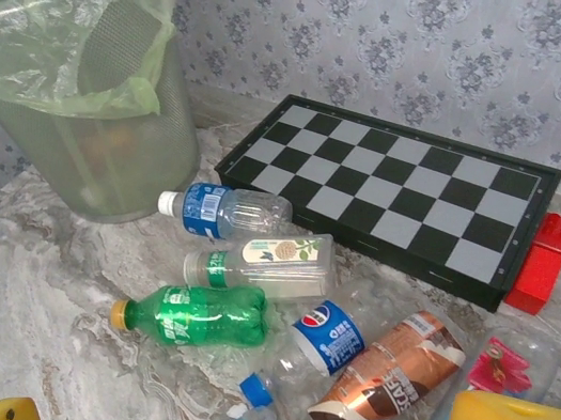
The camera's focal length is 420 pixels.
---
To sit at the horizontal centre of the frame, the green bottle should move right.
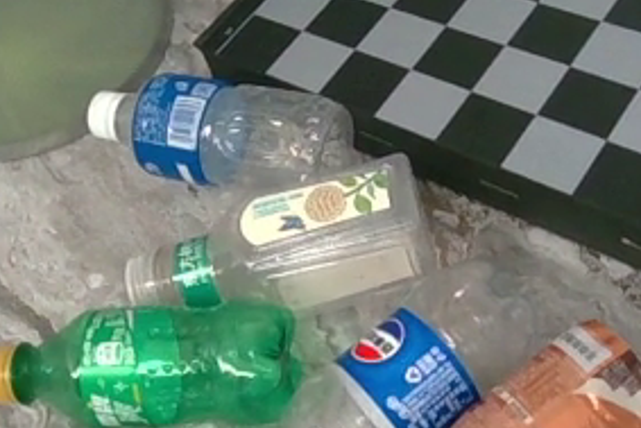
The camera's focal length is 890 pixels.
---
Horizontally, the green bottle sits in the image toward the left.
